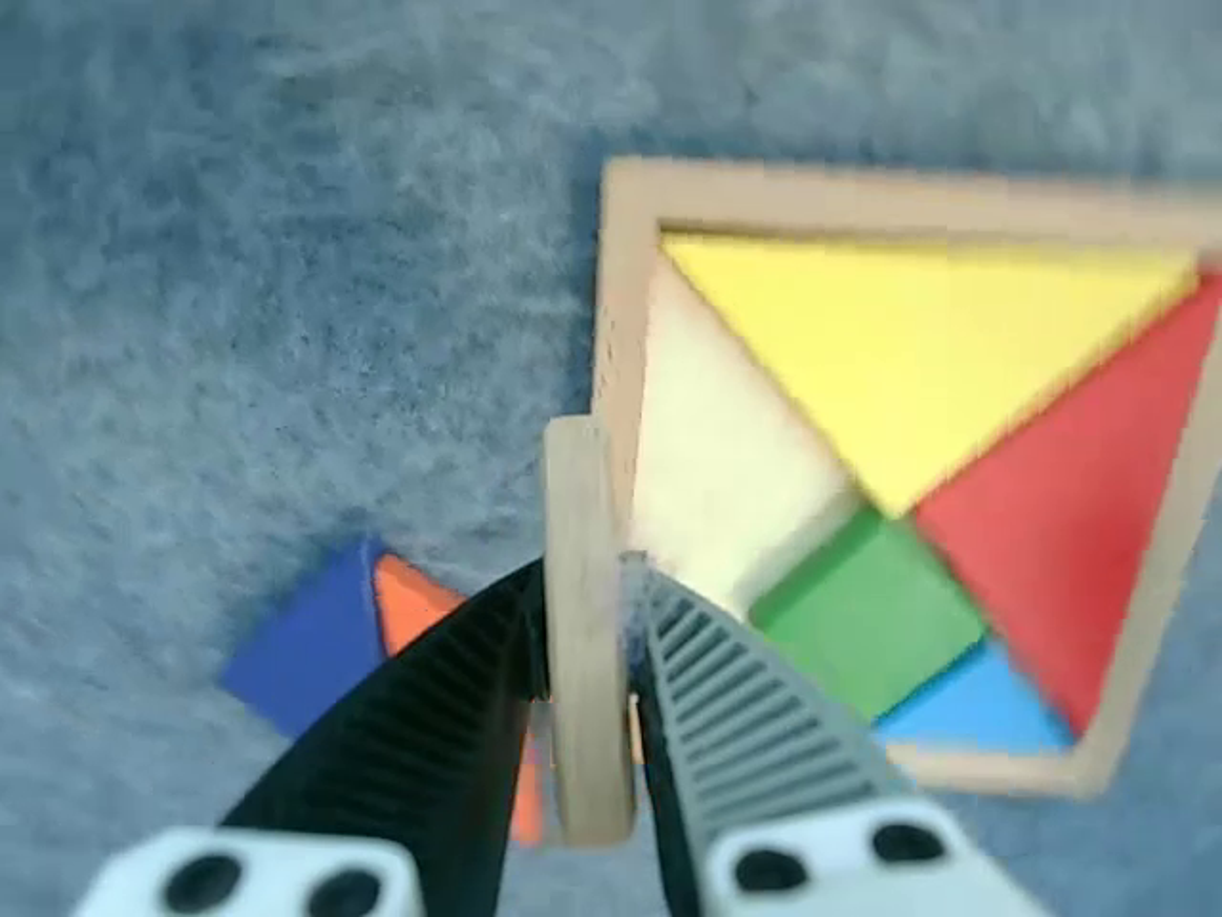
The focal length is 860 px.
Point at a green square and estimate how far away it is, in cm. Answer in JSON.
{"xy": [871, 612], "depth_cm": 17.3}
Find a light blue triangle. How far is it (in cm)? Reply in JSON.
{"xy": [974, 698], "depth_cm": 17.9}
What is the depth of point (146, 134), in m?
0.152
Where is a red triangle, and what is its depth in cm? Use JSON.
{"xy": [1068, 514], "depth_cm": 16.5}
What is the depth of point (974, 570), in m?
0.168
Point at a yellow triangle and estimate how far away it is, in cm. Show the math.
Position in the image: (917, 344)
Opposite edges: (922, 496), (930, 242)
Size in pixels = √((930 − 922)² + (496 − 242)²) = 254 px
True size ≈ 4.6 cm
Depth = focal length × true size / size in pixels = 860 × 4.6 / 254 = 15.6 cm
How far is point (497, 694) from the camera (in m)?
0.103
